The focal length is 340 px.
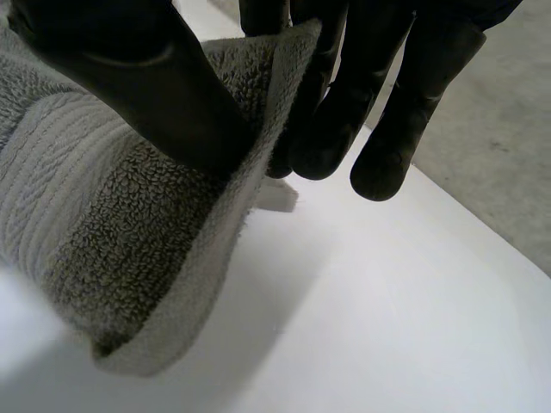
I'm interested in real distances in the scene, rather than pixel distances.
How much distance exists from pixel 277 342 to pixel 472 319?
0.224 meters

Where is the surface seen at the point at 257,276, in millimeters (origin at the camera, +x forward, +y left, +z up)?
(213, 9, -46)

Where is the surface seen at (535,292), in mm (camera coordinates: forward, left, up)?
(464, -363, -124)

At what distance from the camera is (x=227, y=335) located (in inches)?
6.89

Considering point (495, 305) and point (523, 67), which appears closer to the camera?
point (495, 305)

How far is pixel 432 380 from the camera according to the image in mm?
229

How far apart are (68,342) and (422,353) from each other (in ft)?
0.738

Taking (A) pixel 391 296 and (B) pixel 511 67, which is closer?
(A) pixel 391 296

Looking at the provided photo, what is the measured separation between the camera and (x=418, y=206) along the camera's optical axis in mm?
458

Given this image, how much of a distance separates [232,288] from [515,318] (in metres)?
0.344

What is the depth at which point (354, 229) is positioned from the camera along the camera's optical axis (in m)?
0.319

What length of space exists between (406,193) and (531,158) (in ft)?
0.774

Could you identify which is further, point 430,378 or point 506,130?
point 506,130

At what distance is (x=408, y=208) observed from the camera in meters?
0.433

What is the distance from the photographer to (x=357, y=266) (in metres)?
0.278

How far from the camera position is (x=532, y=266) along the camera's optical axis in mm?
547

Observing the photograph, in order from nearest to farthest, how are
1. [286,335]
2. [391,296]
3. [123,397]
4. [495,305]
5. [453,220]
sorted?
[123,397]
[286,335]
[391,296]
[495,305]
[453,220]

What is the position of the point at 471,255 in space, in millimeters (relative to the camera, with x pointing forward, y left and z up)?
(429, -254, -67)

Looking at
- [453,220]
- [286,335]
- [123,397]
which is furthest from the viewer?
[453,220]

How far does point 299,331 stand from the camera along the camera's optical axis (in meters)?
0.200

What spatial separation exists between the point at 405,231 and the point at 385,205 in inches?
1.66

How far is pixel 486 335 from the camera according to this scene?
0.306 meters

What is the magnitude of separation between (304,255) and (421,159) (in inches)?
17.60
